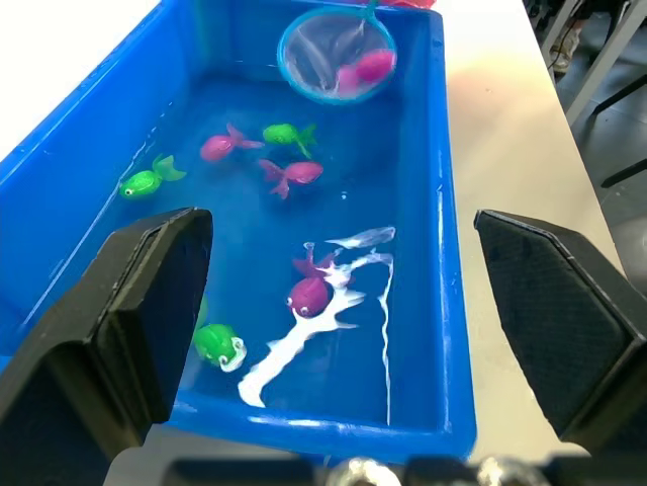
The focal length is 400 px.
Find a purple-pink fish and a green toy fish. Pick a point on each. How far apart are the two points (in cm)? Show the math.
Purple-pink fish: at (299, 172), depth ≈ 23.9 cm
Green toy fish: at (284, 134), depth ≈ 25.7 cm
Offset in the image plane ≈ 3.0 cm
Depth offset = 25.7 - 23.9 = 1.8 cm
Total distance = √(offset in the image plane² + depth offset²) = √(3.0² + 1.8²) = 3.5 cm
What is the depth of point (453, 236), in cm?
15.1
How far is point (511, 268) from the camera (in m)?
0.083
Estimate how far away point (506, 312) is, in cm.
8.5
